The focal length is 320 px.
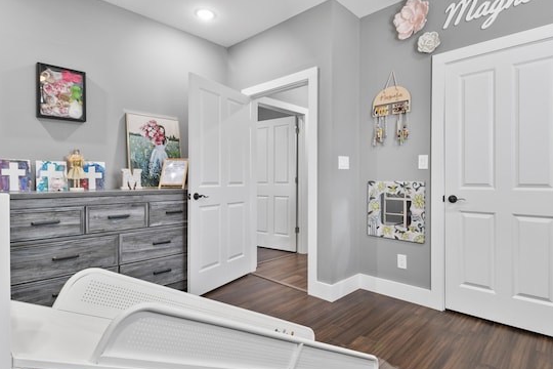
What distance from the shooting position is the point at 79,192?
2339 millimetres

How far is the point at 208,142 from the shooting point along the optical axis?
121 inches

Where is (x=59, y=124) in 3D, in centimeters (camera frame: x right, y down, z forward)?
(-183, -51, 270)

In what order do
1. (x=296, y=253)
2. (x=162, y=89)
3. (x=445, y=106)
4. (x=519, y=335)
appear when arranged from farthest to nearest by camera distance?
(x=296, y=253) > (x=162, y=89) > (x=445, y=106) > (x=519, y=335)

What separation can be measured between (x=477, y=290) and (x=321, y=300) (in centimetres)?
127

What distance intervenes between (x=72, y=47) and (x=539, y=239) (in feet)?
13.0

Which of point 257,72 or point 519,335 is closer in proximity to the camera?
point 519,335

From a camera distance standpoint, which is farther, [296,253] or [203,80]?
[296,253]

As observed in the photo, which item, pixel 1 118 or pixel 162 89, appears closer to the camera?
pixel 1 118

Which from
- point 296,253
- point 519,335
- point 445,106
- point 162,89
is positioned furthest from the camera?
point 296,253

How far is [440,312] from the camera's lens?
260 centimetres

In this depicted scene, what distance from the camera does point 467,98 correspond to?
99.0 inches

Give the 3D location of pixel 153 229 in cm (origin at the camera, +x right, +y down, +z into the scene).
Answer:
(-107, 38, 274)

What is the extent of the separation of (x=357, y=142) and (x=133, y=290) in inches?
98.0

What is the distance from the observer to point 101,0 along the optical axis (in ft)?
9.60

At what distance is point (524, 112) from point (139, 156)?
10.7 ft

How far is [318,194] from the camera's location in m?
2.97

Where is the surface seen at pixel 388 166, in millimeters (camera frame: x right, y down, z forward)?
(1064, -170, 2984)

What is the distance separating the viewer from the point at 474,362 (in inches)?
74.3

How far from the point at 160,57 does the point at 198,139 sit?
1109mm

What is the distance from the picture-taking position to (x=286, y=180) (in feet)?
16.1

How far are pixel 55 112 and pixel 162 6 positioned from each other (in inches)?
54.5

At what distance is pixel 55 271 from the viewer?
222 cm
